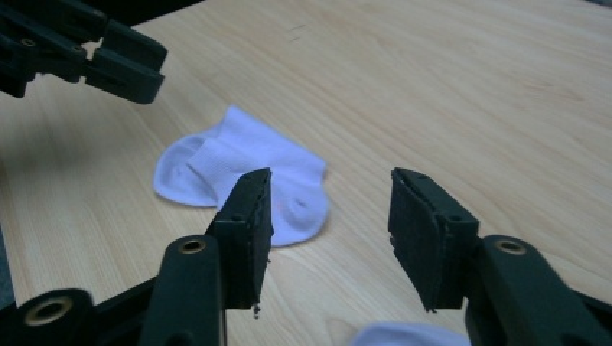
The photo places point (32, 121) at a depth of 28.2cm.
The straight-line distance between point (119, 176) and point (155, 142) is 4.0cm.
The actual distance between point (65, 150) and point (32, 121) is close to 6.3cm.
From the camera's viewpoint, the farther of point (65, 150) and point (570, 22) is point (570, 22).
